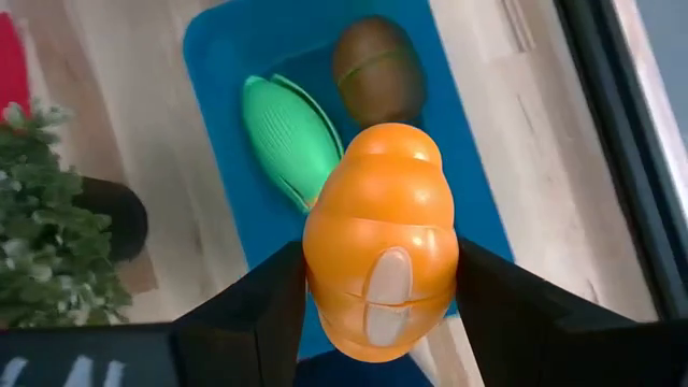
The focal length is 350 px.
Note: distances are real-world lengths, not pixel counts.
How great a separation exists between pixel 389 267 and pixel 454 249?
0.064 ft

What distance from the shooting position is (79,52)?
259mm

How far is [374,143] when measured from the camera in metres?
0.091

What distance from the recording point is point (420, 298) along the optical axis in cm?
8.6

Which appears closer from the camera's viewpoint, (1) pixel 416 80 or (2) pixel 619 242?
(1) pixel 416 80

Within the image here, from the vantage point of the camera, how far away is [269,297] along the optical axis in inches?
2.71

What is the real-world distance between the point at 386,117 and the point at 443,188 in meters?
0.115

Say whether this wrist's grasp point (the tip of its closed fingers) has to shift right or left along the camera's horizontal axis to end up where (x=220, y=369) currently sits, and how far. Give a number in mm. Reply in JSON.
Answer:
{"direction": "left", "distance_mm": 29}

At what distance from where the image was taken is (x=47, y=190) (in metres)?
0.128

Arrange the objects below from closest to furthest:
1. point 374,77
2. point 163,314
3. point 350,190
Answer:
point 350,190
point 374,77
point 163,314

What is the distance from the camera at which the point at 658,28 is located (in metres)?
0.211

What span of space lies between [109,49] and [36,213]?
0.189 metres

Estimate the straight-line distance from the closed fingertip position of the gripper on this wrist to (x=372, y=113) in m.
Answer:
0.108

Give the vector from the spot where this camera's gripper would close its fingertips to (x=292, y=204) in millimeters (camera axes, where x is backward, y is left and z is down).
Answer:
(-132, 51, -12)

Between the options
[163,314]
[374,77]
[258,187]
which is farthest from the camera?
[163,314]

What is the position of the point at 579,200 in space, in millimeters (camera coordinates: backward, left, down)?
(-219, -145, 4)

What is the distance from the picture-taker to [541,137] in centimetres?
22.2

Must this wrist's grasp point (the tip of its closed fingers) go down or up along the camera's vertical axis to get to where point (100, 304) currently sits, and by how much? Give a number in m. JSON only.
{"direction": "down", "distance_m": 0.024}

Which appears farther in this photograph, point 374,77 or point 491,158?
point 491,158

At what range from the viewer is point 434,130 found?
0.696 feet

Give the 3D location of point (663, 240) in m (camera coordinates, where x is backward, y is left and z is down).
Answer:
(-0.199, -0.180, 0.026)

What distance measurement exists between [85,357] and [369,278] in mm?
56

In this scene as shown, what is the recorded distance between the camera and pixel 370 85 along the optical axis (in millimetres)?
190

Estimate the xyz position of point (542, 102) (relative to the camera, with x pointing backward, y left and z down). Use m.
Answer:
(-0.221, -0.122, -0.059)

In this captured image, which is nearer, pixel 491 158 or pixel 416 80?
pixel 416 80

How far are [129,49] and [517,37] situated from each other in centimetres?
27.2

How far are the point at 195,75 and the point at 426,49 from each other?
12.1 cm
